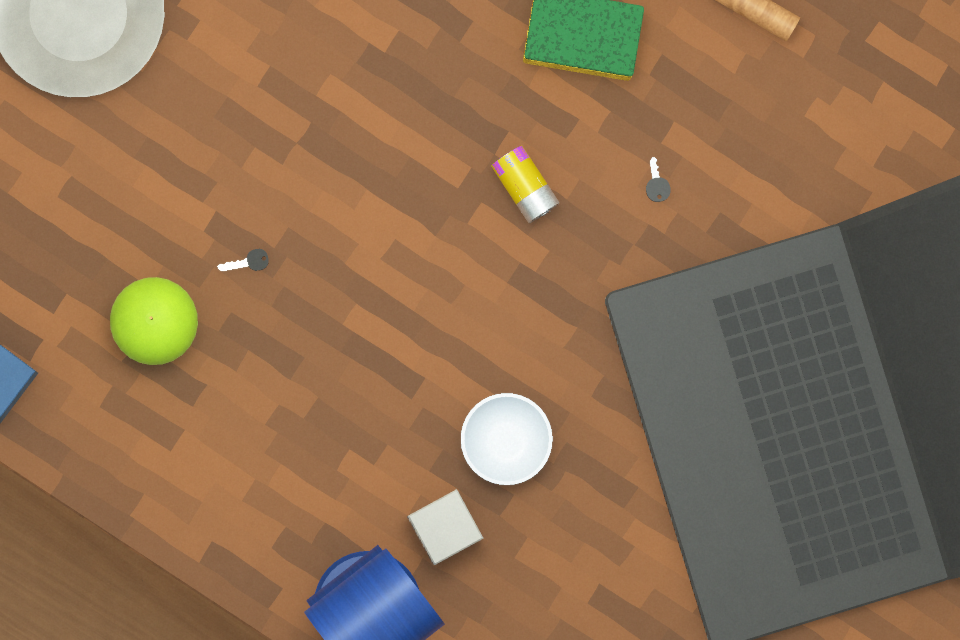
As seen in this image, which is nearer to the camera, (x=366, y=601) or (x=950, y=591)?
(x=366, y=601)

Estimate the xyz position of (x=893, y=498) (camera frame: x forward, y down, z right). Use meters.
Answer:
(3.195, 0.157, 0.363)

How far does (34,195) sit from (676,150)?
0.568 meters

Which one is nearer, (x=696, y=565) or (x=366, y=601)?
(x=366, y=601)

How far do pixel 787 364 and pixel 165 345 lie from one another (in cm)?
54.6

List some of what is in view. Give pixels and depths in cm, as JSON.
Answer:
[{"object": "sponge", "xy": [584, 36], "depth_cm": 319.0}, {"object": "laptop", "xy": [807, 414], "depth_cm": 319.7}]

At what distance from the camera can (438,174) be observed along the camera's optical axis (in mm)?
3213

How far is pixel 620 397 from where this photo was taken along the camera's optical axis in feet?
10.516

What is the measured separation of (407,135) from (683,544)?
43.5 centimetres

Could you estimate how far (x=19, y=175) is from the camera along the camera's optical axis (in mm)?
3200

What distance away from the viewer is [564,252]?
3.212m

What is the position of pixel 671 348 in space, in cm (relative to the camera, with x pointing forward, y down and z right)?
(319.8, 2.5, 16.8)

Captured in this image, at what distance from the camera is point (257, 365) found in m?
3.196

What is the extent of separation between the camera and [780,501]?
3.192 meters

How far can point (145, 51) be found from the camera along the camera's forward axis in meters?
3.196

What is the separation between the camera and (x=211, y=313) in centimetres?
319.8

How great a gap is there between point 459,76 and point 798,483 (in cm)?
46.8
